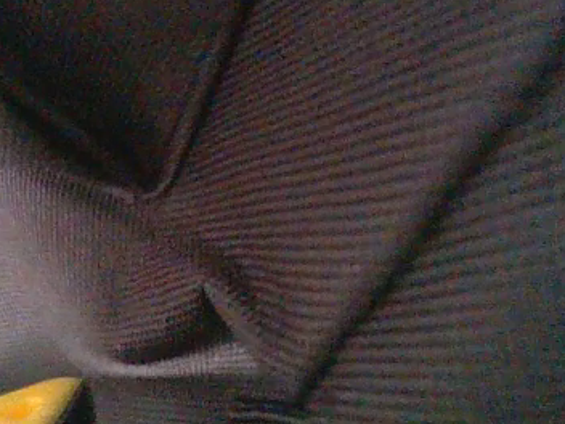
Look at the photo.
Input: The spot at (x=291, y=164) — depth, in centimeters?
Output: 7.2 centimeters
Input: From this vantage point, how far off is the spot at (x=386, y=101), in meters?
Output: 0.064 meters
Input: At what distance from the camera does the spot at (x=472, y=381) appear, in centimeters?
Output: 5.8 centimeters
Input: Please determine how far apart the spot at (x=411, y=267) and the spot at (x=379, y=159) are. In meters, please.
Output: 0.011 meters
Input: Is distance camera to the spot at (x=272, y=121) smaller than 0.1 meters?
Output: Yes
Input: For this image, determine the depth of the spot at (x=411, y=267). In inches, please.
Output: 2.4 inches
